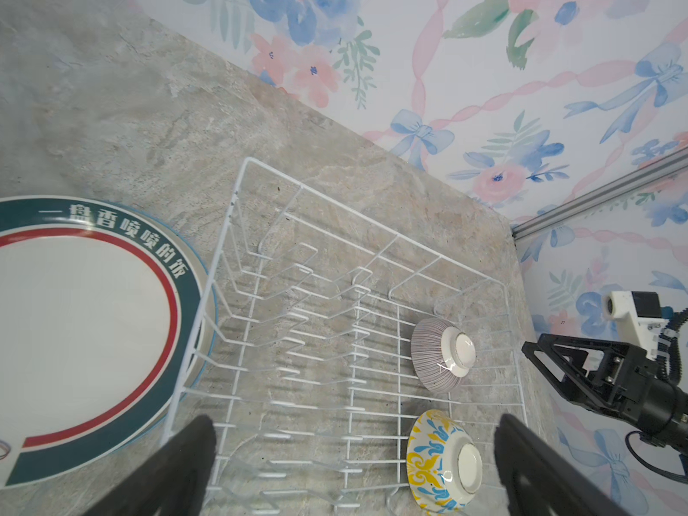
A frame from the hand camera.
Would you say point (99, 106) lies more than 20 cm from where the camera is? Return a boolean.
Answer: true
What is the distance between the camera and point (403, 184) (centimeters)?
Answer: 61.8 cm
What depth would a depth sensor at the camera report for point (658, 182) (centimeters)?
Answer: 64.4 cm
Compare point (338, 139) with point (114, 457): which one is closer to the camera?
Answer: point (114, 457)
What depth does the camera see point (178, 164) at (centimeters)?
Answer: 37.1 cm
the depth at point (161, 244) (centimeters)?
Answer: 28.5 cm
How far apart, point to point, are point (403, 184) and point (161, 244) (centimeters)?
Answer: 47.0 cm
